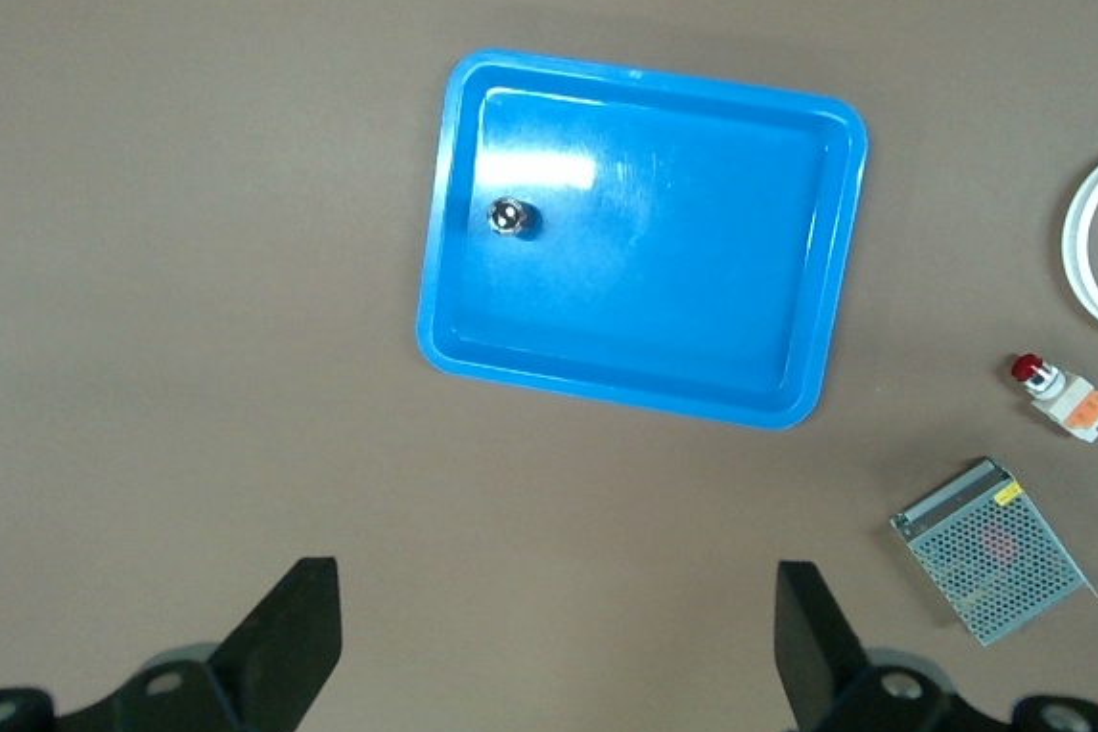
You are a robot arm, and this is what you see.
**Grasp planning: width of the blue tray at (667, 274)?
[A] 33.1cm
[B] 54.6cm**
[A]

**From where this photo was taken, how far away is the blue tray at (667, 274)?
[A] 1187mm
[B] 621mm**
[B]

